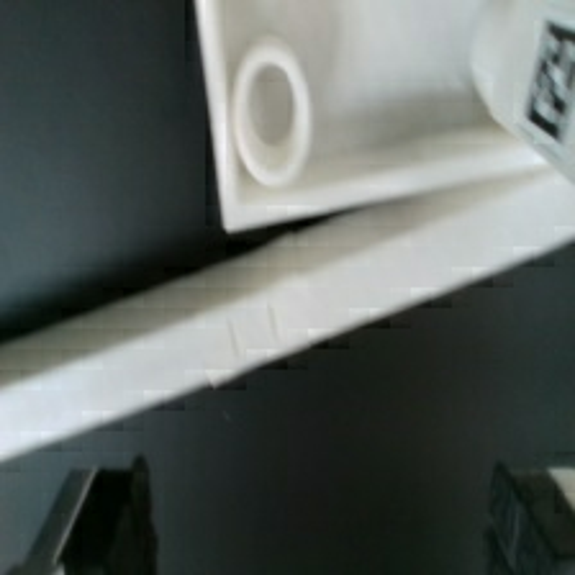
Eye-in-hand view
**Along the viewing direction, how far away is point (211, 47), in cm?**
16.5

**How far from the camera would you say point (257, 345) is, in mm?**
199

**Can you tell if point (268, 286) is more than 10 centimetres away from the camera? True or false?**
true

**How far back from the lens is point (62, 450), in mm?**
242

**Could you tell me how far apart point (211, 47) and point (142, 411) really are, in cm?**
13.4

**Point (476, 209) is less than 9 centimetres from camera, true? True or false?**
false

